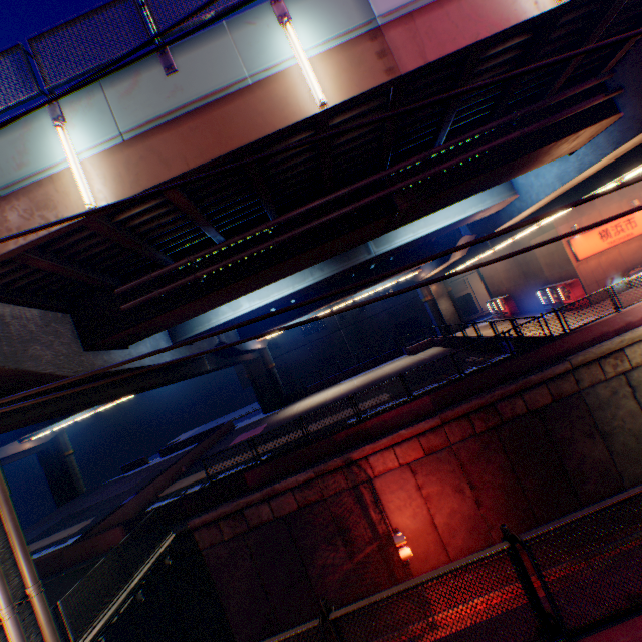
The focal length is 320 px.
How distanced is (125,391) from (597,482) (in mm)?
20165

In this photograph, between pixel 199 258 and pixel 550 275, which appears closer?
pixel 199 258

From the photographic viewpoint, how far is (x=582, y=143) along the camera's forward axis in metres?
11.0

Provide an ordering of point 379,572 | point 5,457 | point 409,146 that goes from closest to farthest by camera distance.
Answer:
point 409,146 → point 379,572 → point 5,457

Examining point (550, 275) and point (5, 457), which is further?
point (5, 457)

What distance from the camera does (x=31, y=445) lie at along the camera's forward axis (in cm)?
3331

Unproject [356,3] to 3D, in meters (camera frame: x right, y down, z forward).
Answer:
(0.71, -6.35, 6.42)

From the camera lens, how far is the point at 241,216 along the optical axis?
9.48 meters

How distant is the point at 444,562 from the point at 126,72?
63.9 ft

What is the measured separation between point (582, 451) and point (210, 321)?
17.5 meters

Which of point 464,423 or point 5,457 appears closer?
point 464,423

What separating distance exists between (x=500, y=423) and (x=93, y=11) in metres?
18.1

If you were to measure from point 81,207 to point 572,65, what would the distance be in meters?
12.4

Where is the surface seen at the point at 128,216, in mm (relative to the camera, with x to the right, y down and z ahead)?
(-4423, -2414, 7391)

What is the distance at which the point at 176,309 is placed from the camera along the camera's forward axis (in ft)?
32.5

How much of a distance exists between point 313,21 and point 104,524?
73.1 ft

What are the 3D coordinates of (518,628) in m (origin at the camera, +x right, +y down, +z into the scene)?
(2.39, 3.72, 3.89)

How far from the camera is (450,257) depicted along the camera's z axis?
80.1 ft

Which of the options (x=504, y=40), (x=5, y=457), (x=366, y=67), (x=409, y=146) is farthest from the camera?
(x=5, y=457)

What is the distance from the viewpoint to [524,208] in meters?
14.9

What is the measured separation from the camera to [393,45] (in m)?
6.38

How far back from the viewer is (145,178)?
6.47 m

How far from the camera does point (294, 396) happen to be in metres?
36.4
